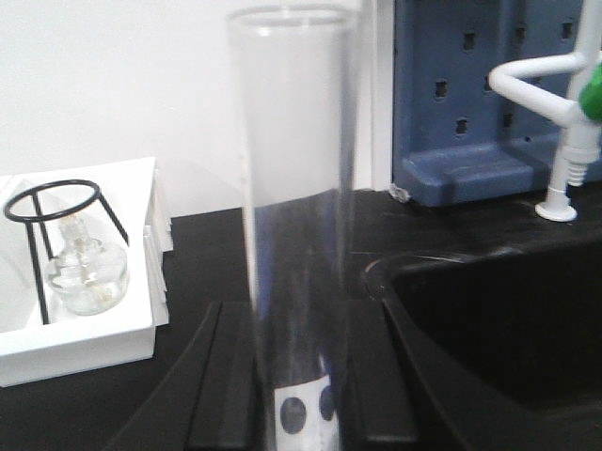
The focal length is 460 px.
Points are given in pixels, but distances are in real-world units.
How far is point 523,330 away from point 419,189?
0.696 ft

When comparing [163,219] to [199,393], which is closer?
[199,393]

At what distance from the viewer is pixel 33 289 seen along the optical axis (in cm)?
48.8

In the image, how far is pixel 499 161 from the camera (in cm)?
62.4

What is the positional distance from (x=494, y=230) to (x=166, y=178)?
0.425 m

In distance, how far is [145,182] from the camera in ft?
1.612

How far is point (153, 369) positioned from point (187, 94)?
0.337 m

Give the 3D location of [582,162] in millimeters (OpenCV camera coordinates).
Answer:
(217, -38, 363)

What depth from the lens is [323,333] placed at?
0.292ft

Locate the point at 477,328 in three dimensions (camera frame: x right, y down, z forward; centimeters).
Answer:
(20.9, 13.9, 55.8)

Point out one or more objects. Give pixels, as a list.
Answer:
- glass tube (296, 188)

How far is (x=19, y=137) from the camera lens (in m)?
0.572

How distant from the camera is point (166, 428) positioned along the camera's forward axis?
7.2 cm

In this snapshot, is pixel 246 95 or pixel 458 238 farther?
pixel 458 238

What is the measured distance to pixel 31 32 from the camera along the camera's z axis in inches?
20.63

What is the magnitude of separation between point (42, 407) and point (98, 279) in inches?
4.85

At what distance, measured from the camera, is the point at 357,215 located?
0.619 m

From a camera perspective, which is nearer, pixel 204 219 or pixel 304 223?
pixel 304 223
